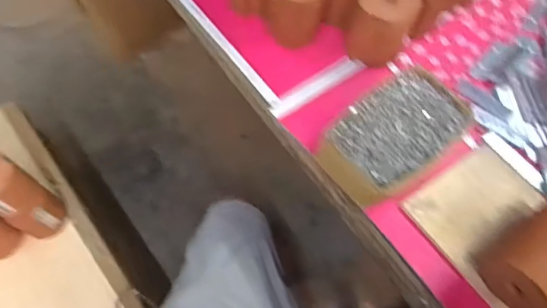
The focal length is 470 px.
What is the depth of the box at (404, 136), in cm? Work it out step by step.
Edges: (338, 187), (445, 87)
Real size ≈ 18.2 cm
Size in the image = sqrt((445 - 338)^2 + (187 - 87)^2) = 146 px
Distance = focal length * real size / size in the image = 470 * 18.2 / 146 = 58.6 cm
